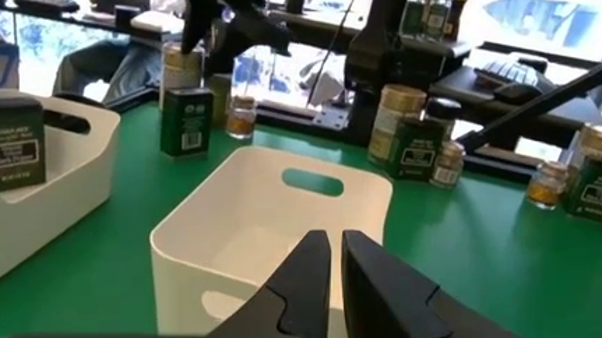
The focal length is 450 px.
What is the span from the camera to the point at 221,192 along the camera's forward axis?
1.214 feet

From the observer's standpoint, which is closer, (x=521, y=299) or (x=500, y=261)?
(x=521, y=299)

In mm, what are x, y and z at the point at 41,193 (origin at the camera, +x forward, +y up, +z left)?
(324, -18, 192)

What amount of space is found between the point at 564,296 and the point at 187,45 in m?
0.48

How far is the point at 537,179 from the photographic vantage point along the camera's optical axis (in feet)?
2.05

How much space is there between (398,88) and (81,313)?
1.614 feet

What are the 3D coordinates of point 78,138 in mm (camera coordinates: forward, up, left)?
(438, 30, 221)

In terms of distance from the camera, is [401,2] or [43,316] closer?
[43,316]

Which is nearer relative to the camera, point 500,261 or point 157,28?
point 500,261

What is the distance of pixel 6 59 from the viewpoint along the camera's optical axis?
269.9 cm

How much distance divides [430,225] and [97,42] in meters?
2.58

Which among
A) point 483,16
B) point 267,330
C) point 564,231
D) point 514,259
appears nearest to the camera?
point 267,330

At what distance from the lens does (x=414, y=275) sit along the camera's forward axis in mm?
80

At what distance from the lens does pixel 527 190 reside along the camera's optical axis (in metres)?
0.64

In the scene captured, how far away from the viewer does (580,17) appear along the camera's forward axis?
9.575ft

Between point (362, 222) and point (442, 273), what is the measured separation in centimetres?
9.1

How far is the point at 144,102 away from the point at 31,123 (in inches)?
13.58

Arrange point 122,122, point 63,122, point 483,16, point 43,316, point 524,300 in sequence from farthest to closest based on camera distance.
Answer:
point 483,16
point 122,122
point 63,122
point 524,300
point 43,316

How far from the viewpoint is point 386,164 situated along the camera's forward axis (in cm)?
63.6

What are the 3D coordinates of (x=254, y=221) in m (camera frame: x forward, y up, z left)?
(0.436, -0.051, 0.045)

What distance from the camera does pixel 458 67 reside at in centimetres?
120.2

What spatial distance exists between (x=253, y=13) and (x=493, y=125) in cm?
42.9

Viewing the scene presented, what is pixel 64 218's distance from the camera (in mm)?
369
